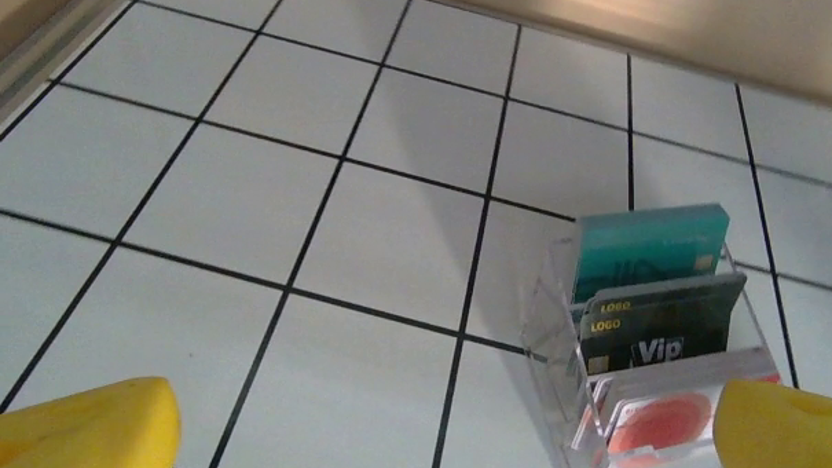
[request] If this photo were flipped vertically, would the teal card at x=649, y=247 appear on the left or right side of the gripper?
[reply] Right.
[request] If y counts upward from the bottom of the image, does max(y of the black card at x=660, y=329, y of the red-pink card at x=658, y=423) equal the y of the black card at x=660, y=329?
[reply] Yes.
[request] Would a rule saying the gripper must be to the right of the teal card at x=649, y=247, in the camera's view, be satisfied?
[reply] No.
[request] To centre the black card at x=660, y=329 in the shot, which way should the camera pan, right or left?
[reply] Right.
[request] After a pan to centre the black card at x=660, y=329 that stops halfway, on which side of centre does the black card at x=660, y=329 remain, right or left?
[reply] Right.
